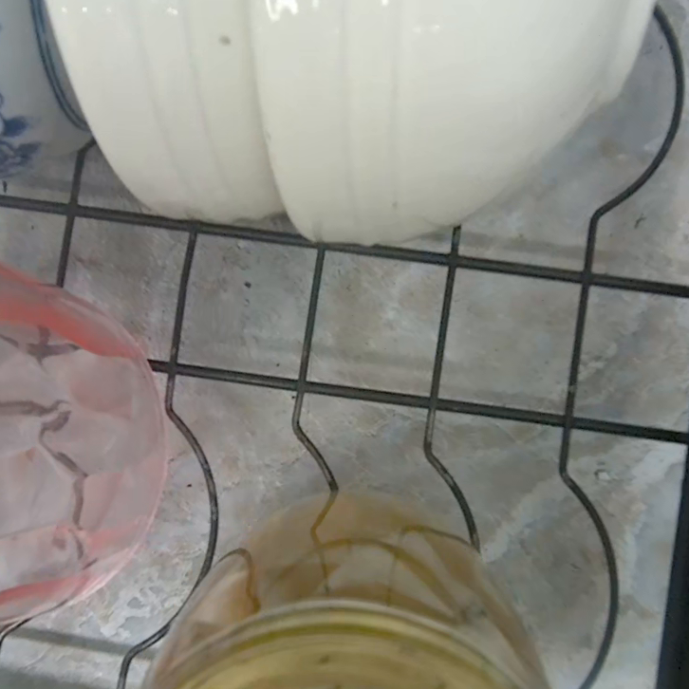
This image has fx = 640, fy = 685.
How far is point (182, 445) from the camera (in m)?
0.194
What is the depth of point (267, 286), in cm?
19.6
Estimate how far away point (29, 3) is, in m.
0.118
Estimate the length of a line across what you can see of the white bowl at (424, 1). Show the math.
True span ≈ 9.9 cm
Edges: (63, 54), (636, 54)
Span in the image = 636 − 63 = 573 px
